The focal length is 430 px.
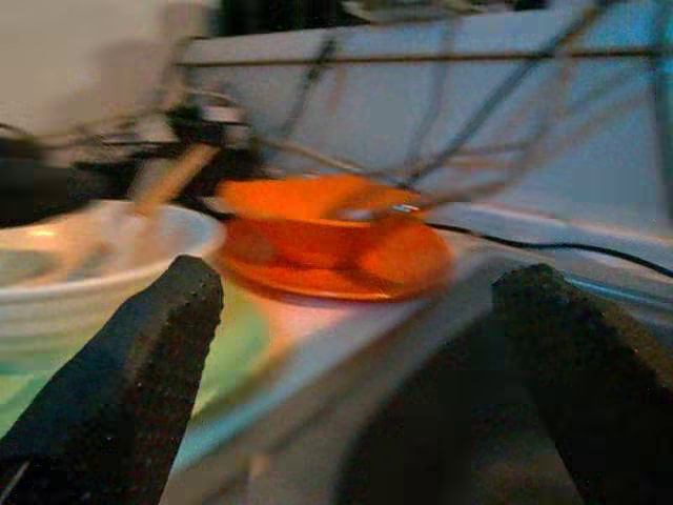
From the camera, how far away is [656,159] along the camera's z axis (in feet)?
1.167

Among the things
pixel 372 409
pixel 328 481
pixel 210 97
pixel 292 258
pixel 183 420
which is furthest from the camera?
pixel 210 97

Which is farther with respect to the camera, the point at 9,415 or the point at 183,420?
the point at 9,415

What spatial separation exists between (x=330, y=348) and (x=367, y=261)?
0.429 feet

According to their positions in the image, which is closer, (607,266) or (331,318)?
(331,318)

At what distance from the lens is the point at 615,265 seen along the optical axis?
15.77 inches

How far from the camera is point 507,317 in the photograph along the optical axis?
0.095 m

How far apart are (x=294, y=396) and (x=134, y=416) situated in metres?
0.163

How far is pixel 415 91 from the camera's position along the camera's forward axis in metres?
0.477

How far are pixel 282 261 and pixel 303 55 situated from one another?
0.343 m

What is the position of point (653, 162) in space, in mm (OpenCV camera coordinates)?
(275, -78, 358)

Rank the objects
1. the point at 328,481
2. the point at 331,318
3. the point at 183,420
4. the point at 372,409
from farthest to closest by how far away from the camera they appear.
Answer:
the point at 331,318
the point at 372,409
the point at 328,481
the point at 183,420

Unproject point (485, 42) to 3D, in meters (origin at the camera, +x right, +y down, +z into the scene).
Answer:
(0.149, -0.210, 0.414)

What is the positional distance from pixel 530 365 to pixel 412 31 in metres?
0.466

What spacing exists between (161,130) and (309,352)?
50.1 cm

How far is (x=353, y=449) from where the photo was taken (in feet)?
0.626

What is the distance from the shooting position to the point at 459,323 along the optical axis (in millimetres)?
302

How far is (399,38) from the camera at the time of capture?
475 millimetres

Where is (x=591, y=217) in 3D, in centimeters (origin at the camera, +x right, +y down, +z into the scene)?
(25.3, -3.5, 41.2)

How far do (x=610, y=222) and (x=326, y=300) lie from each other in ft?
0.967

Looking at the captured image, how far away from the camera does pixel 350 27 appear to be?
0.511 m

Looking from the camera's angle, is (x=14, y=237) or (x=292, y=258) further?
(x=292, y=258)

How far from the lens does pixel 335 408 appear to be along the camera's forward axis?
0.208 m
